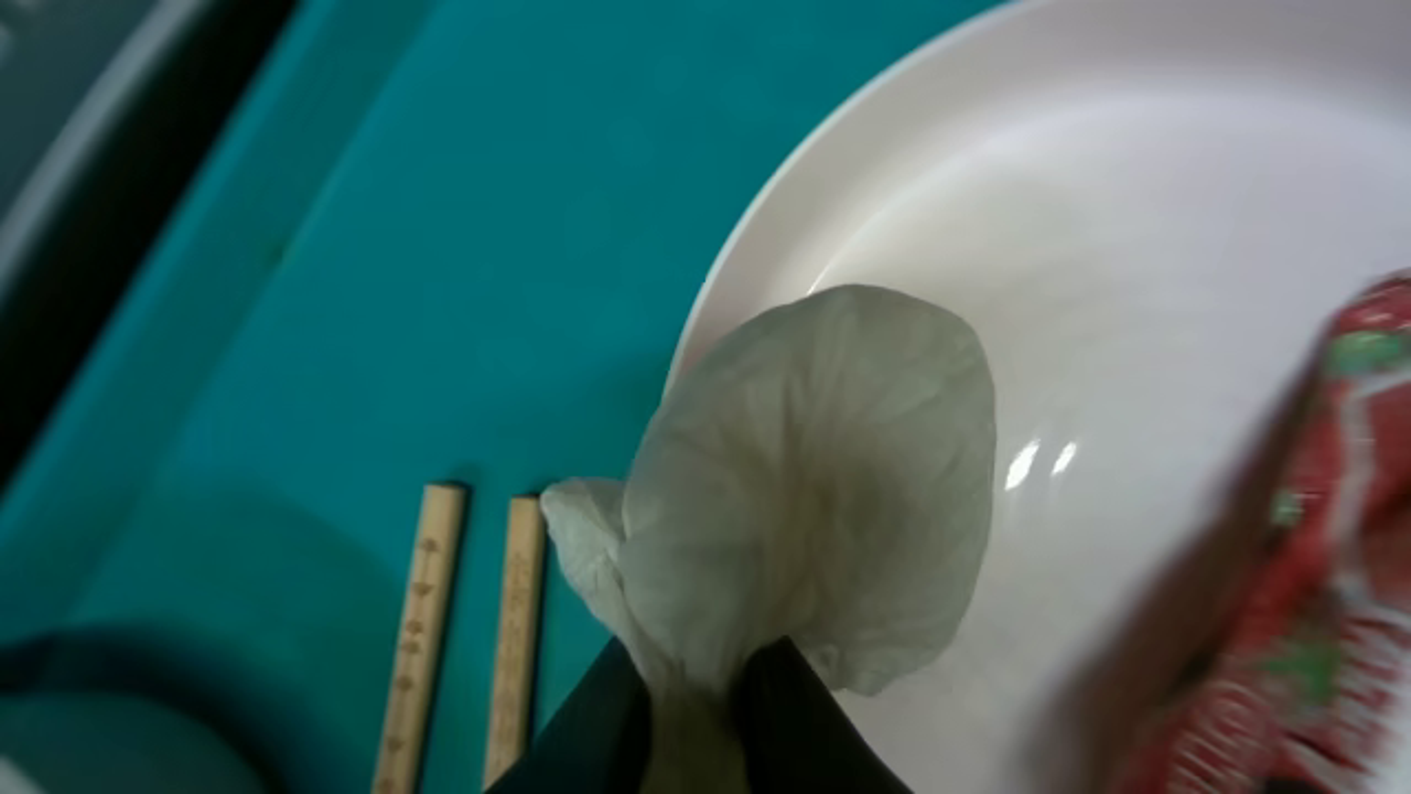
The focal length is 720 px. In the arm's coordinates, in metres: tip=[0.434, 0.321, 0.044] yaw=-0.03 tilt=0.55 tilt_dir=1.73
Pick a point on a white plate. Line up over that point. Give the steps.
White plate: pixel (1114, 175)
Going straight down, the gripper lands at: (698, 656)
Offset right in the picture: about 0.070 m
Offset up in the picture: about 0.077 m
Picture right, in the arm's axes = (cos(yaw), sin(yaw)) = (cos(-0.03), sin(-0.03)) = (1.000, -0.030)
Picture up, in the arm's axes = (-sin(yaw), cos(yaw)) = (0.030, 1.000)
Move = offset right * picture right + offset up * picture up = 0.070 * (1.000, -0.030) + 0.077 * (0.030, 1.000) = (0.072, 0.075) m
Target = tip + move = (0.434, 0.321) + (0.072, 0.075) = (0.506, 0.396) m
Length of the move = sqrt(0.072^2 + 0.075^2) = 0.104 m
Lined up to begin with (within 0.02 m)? 0.104 >= 0.02, so no
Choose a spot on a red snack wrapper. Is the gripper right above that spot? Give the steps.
Red snack wrapper: pixel (1275, 726)
Going straight down, the gripper lands at: (698, 656)
Offset right in the picture: about 0.076 m
Offset up in the picture: about -0.009 m
Picture right, in the arm's axes = (cos(yaw), sin(yaw)) = (cos(-0.03), sin(-0.03)) = (1.000, -0.030)
Picture up, in the arm's axes = (-sin(yaw), cos(yaw)) = (0.030, 1.000)
Move = offset right * picture right + offset up * picture up = 0.076 * (1.000, -0.030) + (-0.009) * (0.030, 1.000) = (0.076, -0.011) m
Target = tip + move = (0.434, 0.321) + (0.076, -0.011) = (0.510, 0.310) m
Length of the move = sqrt(0.076^2 + (-0.011)^2) = 0.077 m
Lined up (within 0.02 m)? 0.077 >= 0.02, so no
